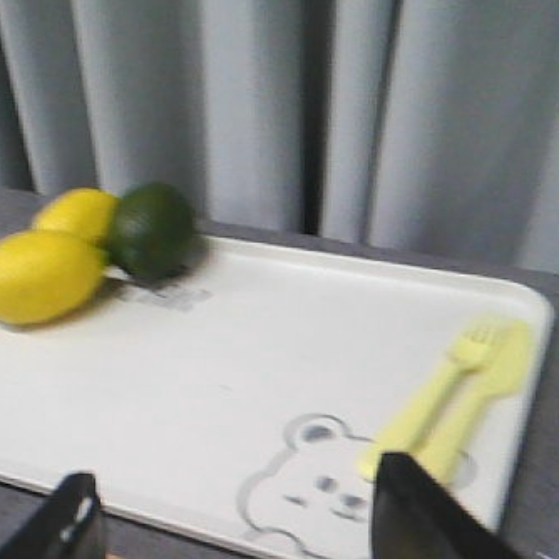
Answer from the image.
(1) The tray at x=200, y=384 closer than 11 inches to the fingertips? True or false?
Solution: false
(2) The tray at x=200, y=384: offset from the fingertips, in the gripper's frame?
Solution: left 0.9 inches, down 6.3 inches, forward 14.4 inches
